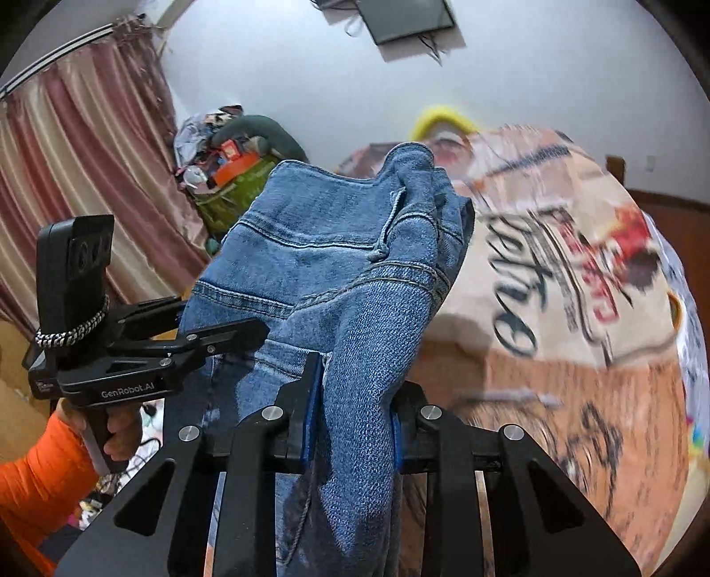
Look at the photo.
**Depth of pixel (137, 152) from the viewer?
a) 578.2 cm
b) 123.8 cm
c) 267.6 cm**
b)

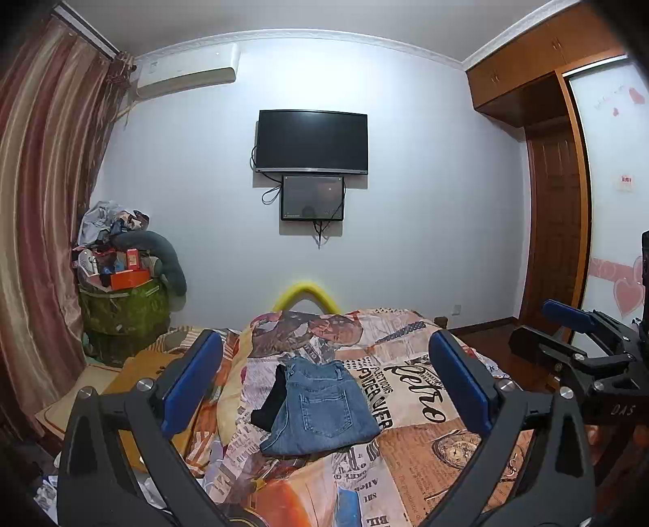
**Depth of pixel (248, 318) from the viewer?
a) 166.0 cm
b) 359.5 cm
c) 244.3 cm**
a)

